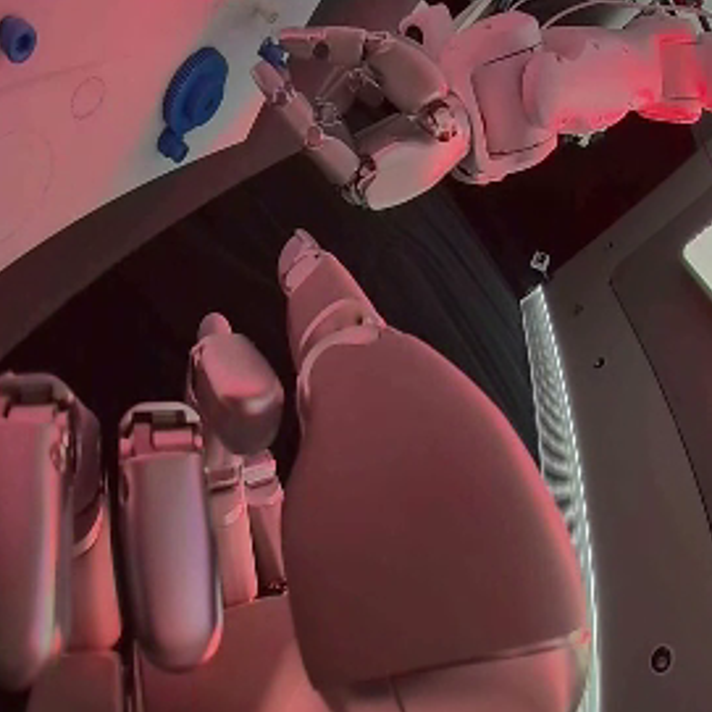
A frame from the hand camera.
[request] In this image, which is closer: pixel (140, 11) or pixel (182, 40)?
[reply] pixel (140, 11)
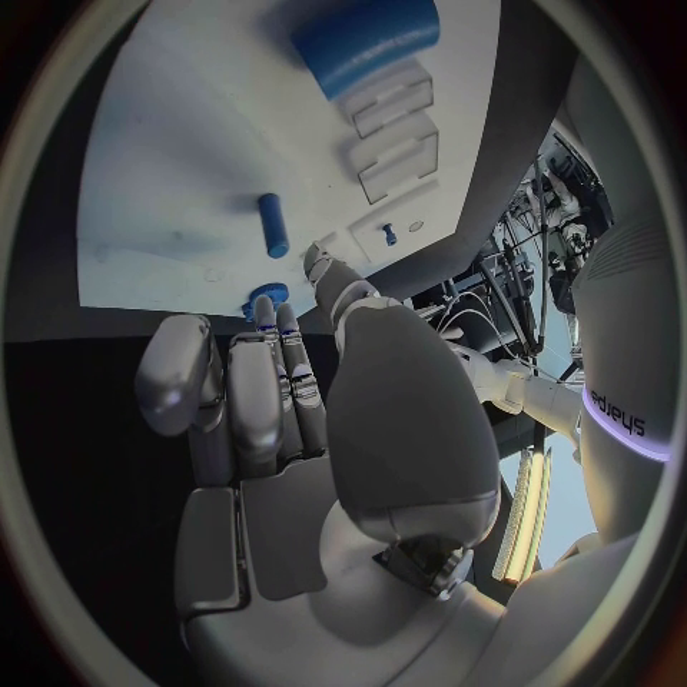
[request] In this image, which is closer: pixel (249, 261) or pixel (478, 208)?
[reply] pixel (249, 261)
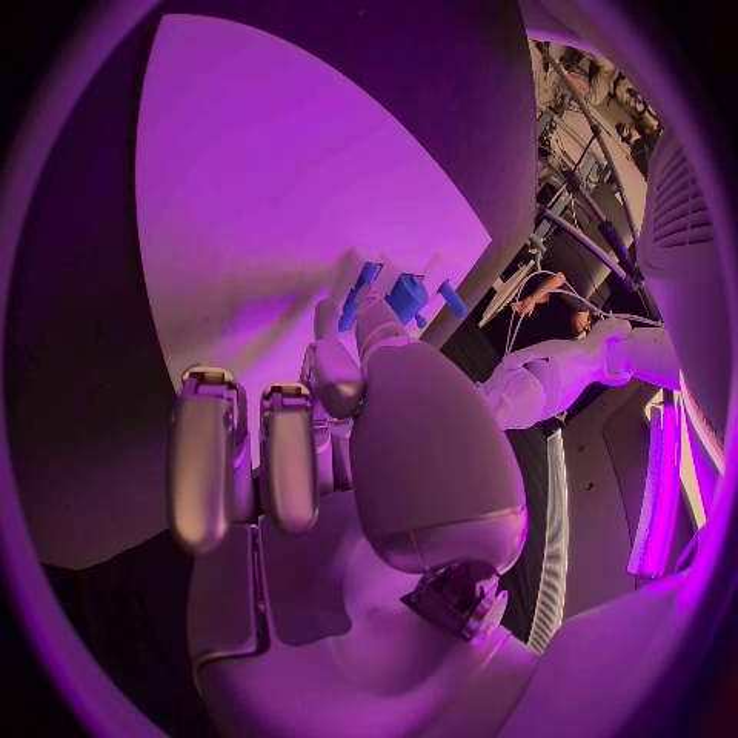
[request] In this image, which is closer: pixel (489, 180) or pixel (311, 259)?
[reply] pixel (311, 259)
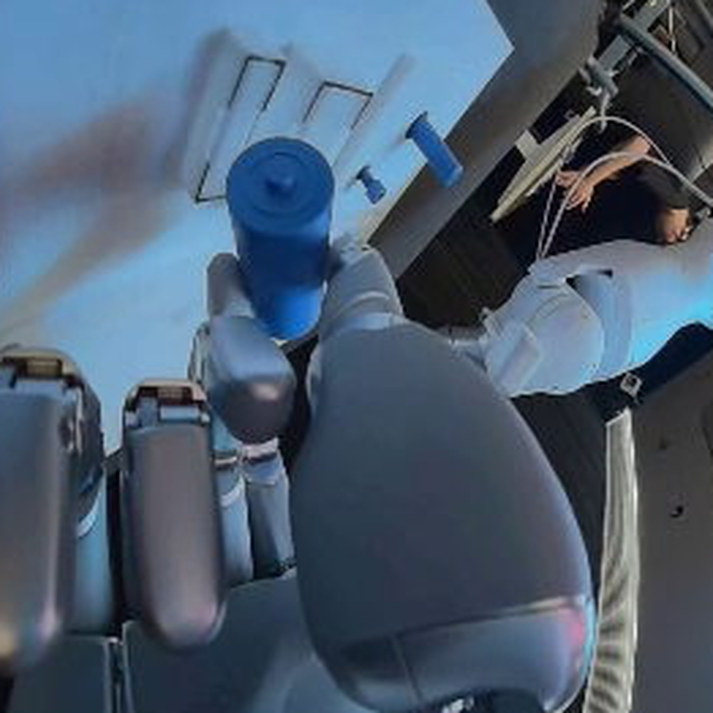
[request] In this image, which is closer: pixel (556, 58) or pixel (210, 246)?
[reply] pixel (210, 246)
